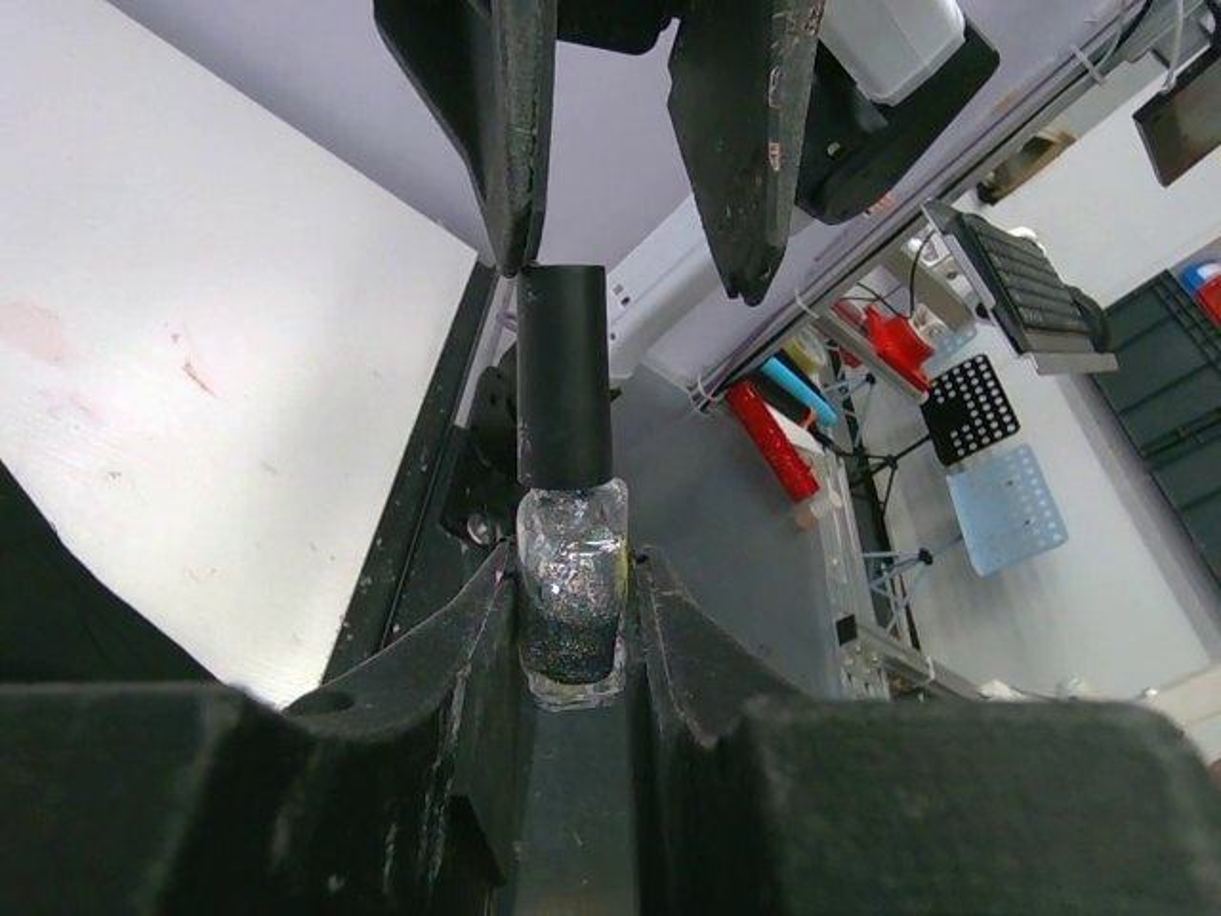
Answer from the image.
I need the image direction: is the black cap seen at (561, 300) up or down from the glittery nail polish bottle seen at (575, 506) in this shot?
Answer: Up.
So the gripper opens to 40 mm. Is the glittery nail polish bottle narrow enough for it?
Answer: Yes.
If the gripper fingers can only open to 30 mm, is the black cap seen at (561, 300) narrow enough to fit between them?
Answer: Yes.
